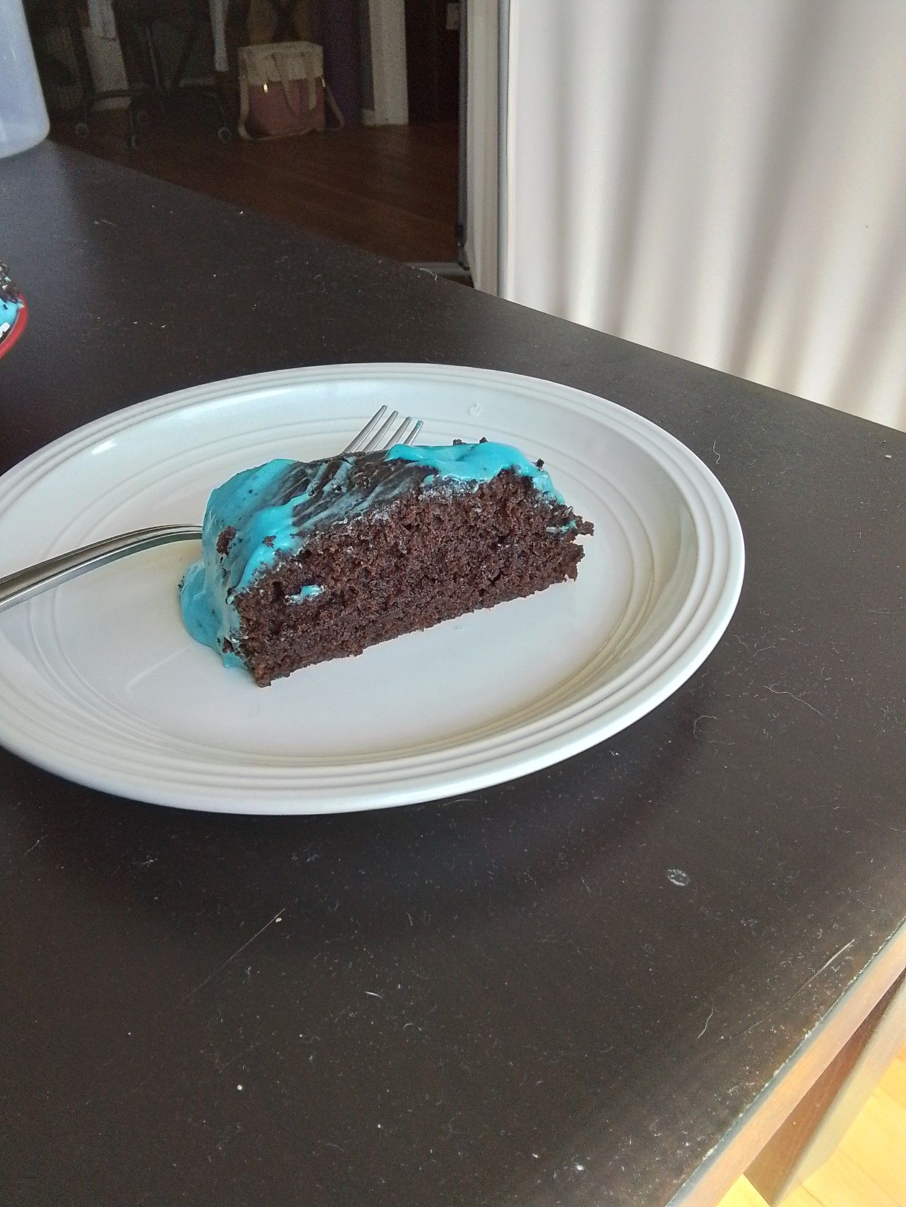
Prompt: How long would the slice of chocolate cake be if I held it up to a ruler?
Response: 123 mm

